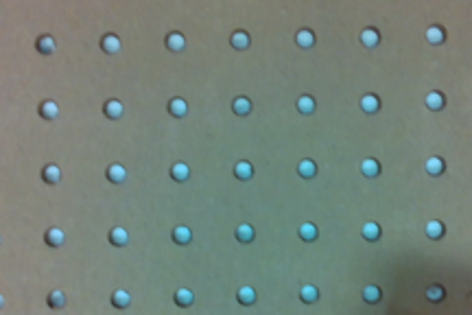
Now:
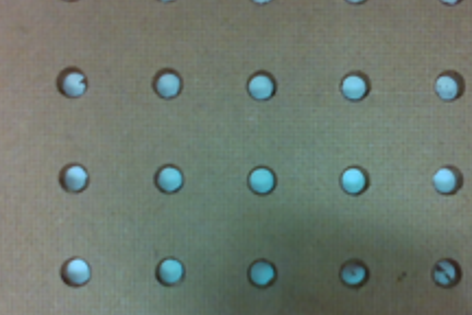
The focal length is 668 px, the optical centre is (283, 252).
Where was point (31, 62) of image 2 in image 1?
[216, 156]
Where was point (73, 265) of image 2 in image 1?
[243, 290]
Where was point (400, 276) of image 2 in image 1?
[468, 294]
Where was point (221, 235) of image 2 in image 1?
[344, 268]
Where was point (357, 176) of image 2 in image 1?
[436, 225]
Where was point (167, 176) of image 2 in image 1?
[305, 229]
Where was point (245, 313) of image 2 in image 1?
out of view
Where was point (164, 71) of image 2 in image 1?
[304, 159]
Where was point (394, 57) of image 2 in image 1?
[461, 145]
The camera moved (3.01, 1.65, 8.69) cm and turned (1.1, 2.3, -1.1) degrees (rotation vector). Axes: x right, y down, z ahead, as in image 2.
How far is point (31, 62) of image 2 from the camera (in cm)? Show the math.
Same point in image 1: (216, 156)
Lens distortion: small
With the camera's turn undone = (216, 156) rotated by (-1.1, -2.3, 1.1) degrees = (191, 167)
Shift in x = 191 − 31 = 160 px
Pixels from centre = 191 − 283 = -92 px
Depth = (focal length × move right − pixels from centre × move ahead) ÷ shift = (668 × 3.01 − (-92) × 8.69) ÷ 160 = (2010.68 − (-799.48)) ÷ 160 = 2810.16 ÷ 160 = 17.6 cm
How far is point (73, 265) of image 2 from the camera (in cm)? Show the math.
Same point in image 1: (243, 290)
Lens distortion: small
With the camera's turn undone = (243, 290) rotated by (-1.1, -2.3, 1.1) degrees = (215, 302)
Shift in x = 215 − 73 = 142 px
Pixels from centre = 215 − 283 = -68 px
Depth = (focal length × move right − pixels from centre × move ahead) ÷ shift = (668 × 3.01 − (-68) × 8.69) ÷ 142 = (2010.68 − (-590.92)) ÷ 142 = 2601.6 ÷ 142 = 18.3 cm
